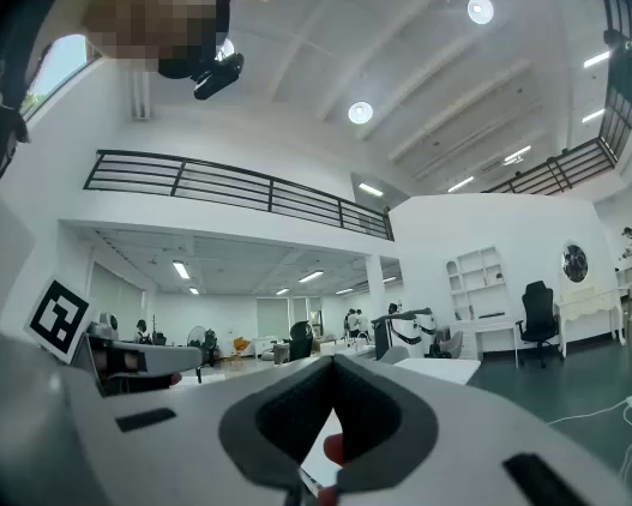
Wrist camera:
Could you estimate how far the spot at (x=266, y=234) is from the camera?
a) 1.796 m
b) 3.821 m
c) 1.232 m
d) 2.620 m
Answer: d
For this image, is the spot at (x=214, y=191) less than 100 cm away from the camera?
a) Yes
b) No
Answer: b
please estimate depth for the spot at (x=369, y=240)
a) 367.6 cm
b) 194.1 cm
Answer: a
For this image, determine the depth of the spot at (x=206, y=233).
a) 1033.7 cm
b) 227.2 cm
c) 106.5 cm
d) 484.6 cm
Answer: b
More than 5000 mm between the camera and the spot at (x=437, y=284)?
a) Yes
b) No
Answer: b
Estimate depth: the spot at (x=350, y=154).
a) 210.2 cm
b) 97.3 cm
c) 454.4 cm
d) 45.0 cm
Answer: c
